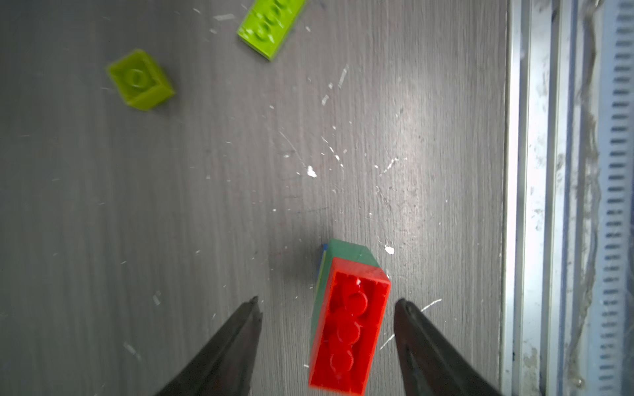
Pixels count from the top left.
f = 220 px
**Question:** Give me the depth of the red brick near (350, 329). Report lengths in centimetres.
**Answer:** roughly 11.6 centimetres

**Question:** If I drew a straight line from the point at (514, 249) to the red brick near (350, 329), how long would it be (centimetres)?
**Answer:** roughly 21.0 centimetres

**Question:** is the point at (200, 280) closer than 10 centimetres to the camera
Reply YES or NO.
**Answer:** NO

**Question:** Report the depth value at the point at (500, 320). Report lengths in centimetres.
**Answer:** roughly 22.8 centimetres

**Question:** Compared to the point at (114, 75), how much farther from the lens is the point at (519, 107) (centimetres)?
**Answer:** roughly 3.5 centimetres

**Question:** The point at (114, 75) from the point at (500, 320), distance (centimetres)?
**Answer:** roughly 41.7 centimetres

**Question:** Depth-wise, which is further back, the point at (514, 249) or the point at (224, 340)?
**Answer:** the point at (514, 249)

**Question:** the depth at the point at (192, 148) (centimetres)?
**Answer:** roughly 21.0 centimetres

